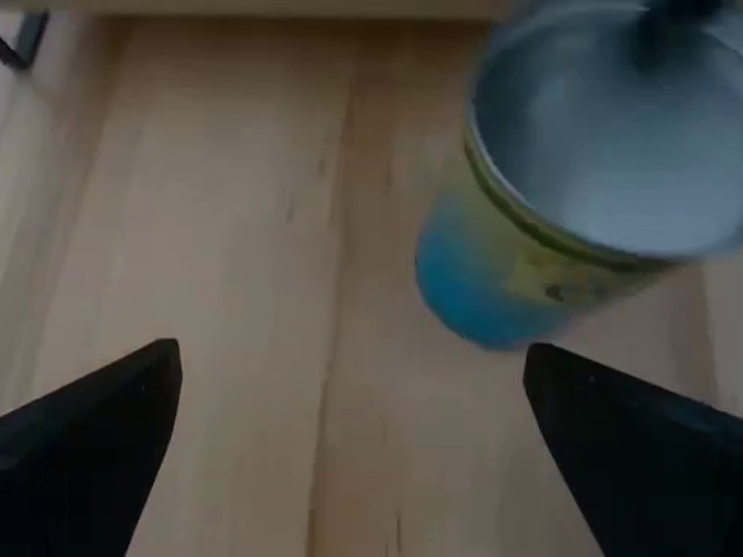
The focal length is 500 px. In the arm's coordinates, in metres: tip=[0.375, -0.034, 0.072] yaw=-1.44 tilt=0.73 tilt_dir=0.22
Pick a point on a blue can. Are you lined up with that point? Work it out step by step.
Blue can: pixel (595, 170)
Spot straight below the gripper: (364, 416)
Offset right in the picture: about 0.048 m
Offset up in the picture: about 0.035 m
Picture right, in the arm's axes = (cos(yaw), sin(yaw)) = (cos(-1.44), sin(-1.44)) = (0.130, -0.991)
Picture up, in the arm's axes = (-sin(yaw), cos(yaw)) = (0.991, 0.130)
Move = offset right * picture right + offset up * picture up = 0.048 * (0.130, -0.991) + 0.035 * (0.991, 0.130) = (0.041, -0.043) m
Goal = tip + move = (0.375, -0.034) + (0.041, -0.043) = (0.416, -0.077) m
Distance to move = sqrt(0.041^2 + (-0.043)^2) = 0.059 m
Lined up (within 0.02 m)? 0.059 >= 0.02, so no
